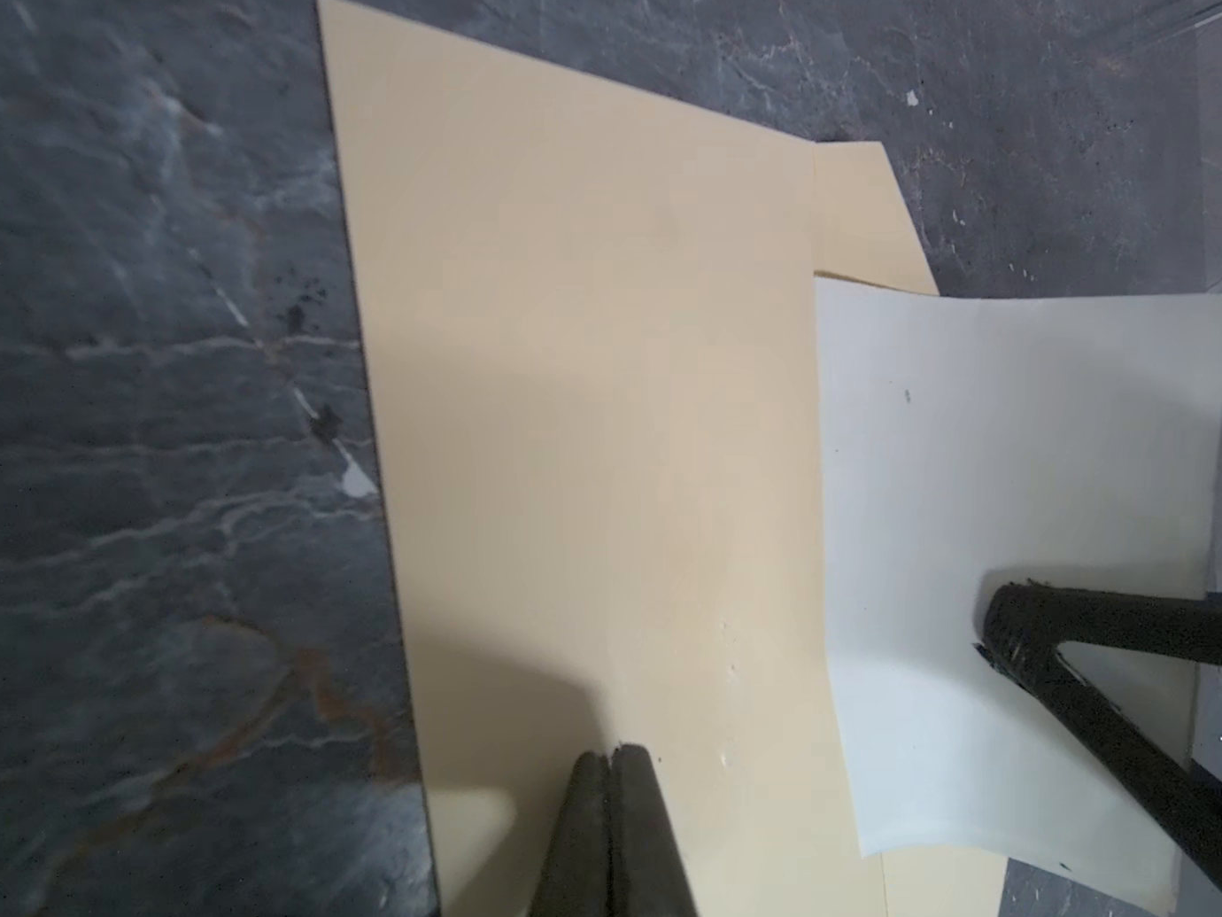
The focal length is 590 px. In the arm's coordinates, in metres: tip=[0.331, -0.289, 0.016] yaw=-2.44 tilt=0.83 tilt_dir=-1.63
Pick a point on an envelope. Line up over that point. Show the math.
Envelope: pixel (591, 409)
Where the gripper would land: (591, 786)
Gap right in the image ≈ -0.003 m
Gap up in the image ≈ 0.057 m
Image right, in the arm's axes = (cos(yaw), sin(yaw)) = (cos(-2.44), sin(-2.44)) = (-0.764, -0.645)
Image up, in the arm's axes = (-sin(yaw), cos(yaw)) = (0.645, -0.764)
Move = gap right × image right + gap up × image up = -0.003 × (-0.764, -0.645) + 0.057 × (0.645, -0.764) = (0.039, -0.042) m
New position = tip + move = (0.331, -0.289) + (0.039, -0.042) = (0.370, -0.331) m
Length of the move = √(0.039² + (-0.042)²) = 0.057 m
Lined up before the move (within 0.02 m)? 0.057 ≥ 0.02, so no
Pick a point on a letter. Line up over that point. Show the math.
Letter: pixel (1003, 500)
Where the gripper would land: (591, 786)
Gap right in the image ≈ 0.103 m
Gap up in the image ≈ 0.045 m
Image right, in the arm's axes = (cos(yaw), sin(yaw)) = (cos(-2.44), sin(-2.44)) = (-0.764, -0.645)
Image up, in the arm's axes = (-sin(yaw), cos(yaw)) = (0.645, -0.764)
Move = gap right × image right + gap up × image up = 0.103 × (-0.764, -0.645) + 0.045 × (0.645, -0.764) = (-0.050, -0.101) m
New position = tip + move = (0.331, -0.289) + (-0.050, -0.101) = (0.281, -0.390) m
Length of the move = √((-0.050)² + (-0.101)²) = 0.113 m
Lined up before the move (within 0.02 m)? 0.113 ≥ 0.02, so no
